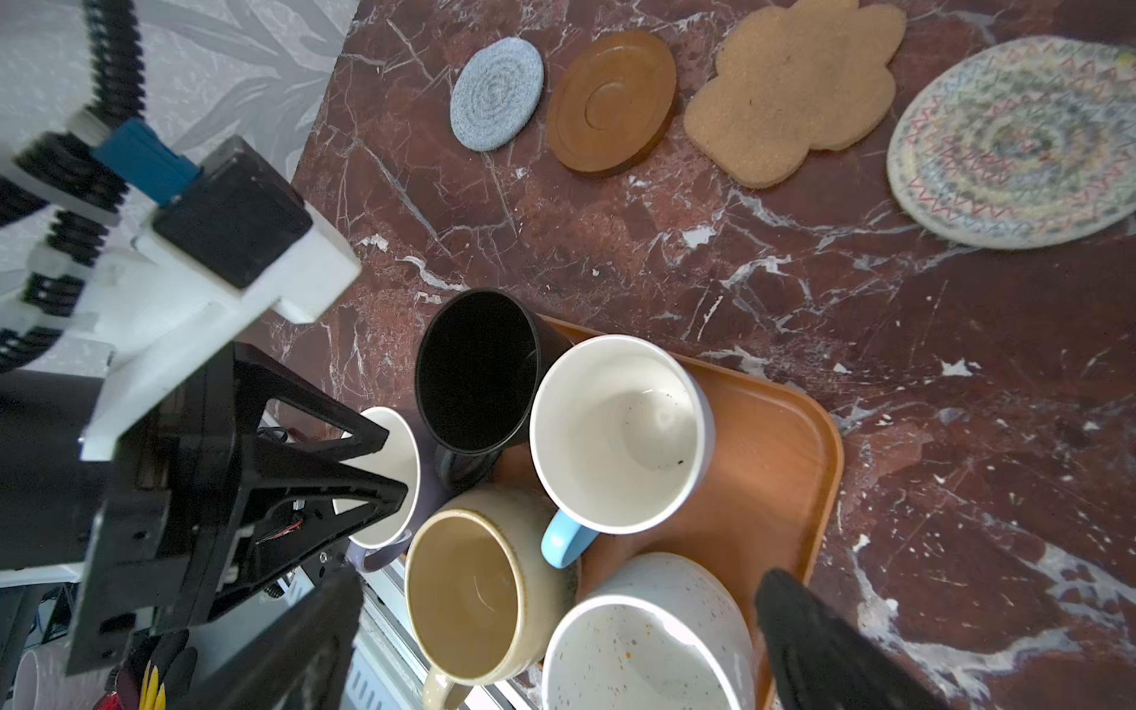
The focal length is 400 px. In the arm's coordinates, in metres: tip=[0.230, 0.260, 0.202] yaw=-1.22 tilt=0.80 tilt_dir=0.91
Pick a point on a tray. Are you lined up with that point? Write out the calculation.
Tray: pixel (751, 521)
Going straight down, the gripper lands at: (646, 521)
Error right in the image ≈ 0.035 m
Error up in the image ≈ -0.014 m
Image right, in the arm's axes = (cos(yaw), sin(yaw)) = (cos(-1.22), sin(-1.22)) = (0.344, -0.939)
Image up, in the arm's axes = (-sin(yaw), cos(yaw)) = (0.939, 0.344)
Move = error right × image right + error up × image up = 0.035 × (0.344, -0.939) + (-0.014) × (0.939, 0.344) = (-0.001, -0.038) m
New position = tip + move = (0.230, 0.260) + (-0.001, -0.038) = (0.229, 0.222) m
Distance to move = √((-0.001)² + (-0.038)²) = 0.038 m
Lined up (within 0.02 m)? 0.038 ≥ 0.02, so no
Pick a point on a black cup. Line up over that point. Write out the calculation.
Black cup: pixel (491, 348)
Going straight down, the gripper lands at: (646, 521)
Error right in the image ≈ -0.120 m
Error up in the image ≈ 0.092 m
Image right, in the arm's axes = (cos(yaw), sin(yaw)) = (cos(-1.22), sin(-1.22)) = (0.344, -0.939)
Image up, in the arm's axes = (-sin(yaw), cos(yaw)) = (0.939, 0.344)
Move = error right × image right + error up × image up = -0.120 × (0.344, -0.939) + 0.092 × (0.939, 0.344) = (0.045, 0.144) m
New position = tip + move = (0.230, 0.260) + (0.045, 0.144) = (0.275, 0.404) m
Distance to move = √(0.045² + 0.144²) = 0.151 m
Lined up to begin with (within 0.02 m)? 0.151 ≥ 0.02, so no
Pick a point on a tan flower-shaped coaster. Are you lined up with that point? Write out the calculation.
Tan flower-shaped coaster: pixel (799, 92)
Going straight down, the gripper lands at: (646, 521)
Error right in the image ≈ 0.086 m
Error up in the image ≈ 0.238 m
Image right, in the arm's axes = (cos(yaw), sin(yaw)) = (cos(-1.22), sin(-1.22)) = (0.344, -0.939)
Image up, in the arm's axes = (-sin(yaw), cos(yaw)) = (0.939, 0.344)
Move = error right × image right + error up × image up = 0.086 × (0.344, -0.939) + 0.238 × (0.939, 0.344) = (0.253, 0.001) m
New position = tip + move = (0.230, 0.260) + (0.253, 0.001) = (0.483, 0.261) m
Distance to move = √(0.253² + 0.001²) = 0.253 m
Lined up (within 0.02 m)? 0.253 ≥ 0.02, so no
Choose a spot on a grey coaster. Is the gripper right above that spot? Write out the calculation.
Grey coaster: pixel (494, 99)
Going straight down, the gripper lands at: (646, 521)
Error right in the image ≈ -0.155 m
Error up in the image ≈ 0.331 m
Image right, in the arm's axes = (cos(yaw), sin(yaw)) = (cos(-1.22), sin(-1.22)) = (0.344, -0.939)
Image up, in the arm's axes = (-sin(yaw), cos(yaw)) = (0.939, 0.344)
Move = error right × image right + error up × image up = -0.155 × (0.344, -0.939) + 0.331 × (0.939, 0.344) = (0.257, 0.259) m
New position = tip + move = (0.230, 0.260) + (0.257, 0.259) = (0.487, 0.519) m
Distance to move = √(0.257² + 0.259²) = 0.365 m
Lined up (within 0.02 m)? 0.365 ≥ 0.02, so no
